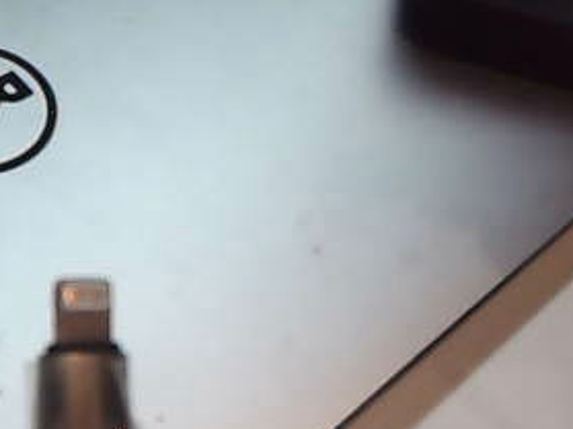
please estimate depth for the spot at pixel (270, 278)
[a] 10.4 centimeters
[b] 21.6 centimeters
b
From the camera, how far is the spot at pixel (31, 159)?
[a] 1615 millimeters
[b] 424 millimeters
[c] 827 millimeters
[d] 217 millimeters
d
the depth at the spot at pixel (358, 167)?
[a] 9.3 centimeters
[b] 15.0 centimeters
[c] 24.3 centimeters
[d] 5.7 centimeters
c
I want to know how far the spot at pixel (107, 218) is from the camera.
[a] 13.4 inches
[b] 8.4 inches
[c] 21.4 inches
b
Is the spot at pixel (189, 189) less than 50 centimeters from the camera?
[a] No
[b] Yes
b
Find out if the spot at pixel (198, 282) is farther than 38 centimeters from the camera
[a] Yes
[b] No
b
